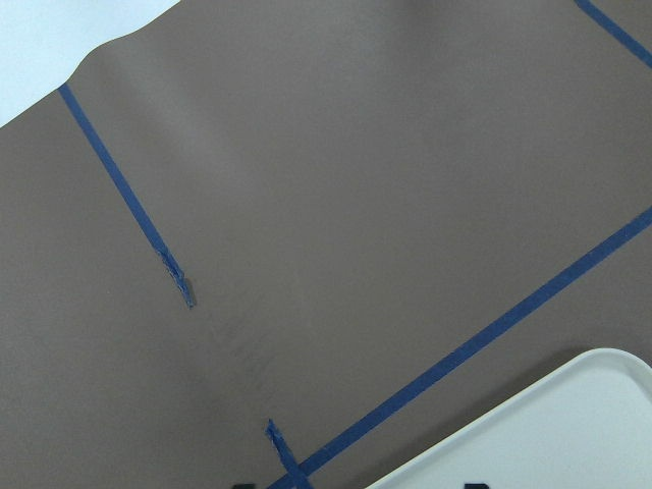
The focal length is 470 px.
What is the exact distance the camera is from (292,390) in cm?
34.6

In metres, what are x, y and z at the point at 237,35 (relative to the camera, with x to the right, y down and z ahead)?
(-0.080, -0.193, 0.430)

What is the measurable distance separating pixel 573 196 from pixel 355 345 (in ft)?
0.642

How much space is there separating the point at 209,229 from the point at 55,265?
0.449ft

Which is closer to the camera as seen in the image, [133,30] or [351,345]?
[351,345]

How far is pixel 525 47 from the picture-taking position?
38.6cm

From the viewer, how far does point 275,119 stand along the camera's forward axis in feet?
1.323

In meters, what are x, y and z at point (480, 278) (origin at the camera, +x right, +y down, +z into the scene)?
(0.112, 0.023, 0.346)

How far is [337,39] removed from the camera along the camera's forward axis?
41.4 cm

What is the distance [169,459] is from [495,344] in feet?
0.821

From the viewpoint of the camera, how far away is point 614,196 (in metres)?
0.346

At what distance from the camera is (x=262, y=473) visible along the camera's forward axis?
335mm

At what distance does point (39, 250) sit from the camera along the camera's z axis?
40.5 centimetres

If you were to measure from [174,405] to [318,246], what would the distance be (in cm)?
16.2

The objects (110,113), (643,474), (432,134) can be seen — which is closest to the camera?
(643,474)

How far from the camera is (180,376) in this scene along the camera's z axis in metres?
0.361

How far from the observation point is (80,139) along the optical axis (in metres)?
0.427

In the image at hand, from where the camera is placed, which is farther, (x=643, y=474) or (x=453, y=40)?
(x=453, y=40)

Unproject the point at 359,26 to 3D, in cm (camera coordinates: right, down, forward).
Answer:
(2.8, -19.2, 41.4)

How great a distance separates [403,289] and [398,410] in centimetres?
8.5

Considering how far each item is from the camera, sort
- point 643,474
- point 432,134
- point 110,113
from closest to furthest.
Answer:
point 643,474
point 432,134
point 110,113

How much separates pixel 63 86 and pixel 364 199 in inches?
12.09

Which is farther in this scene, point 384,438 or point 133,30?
point 133,30
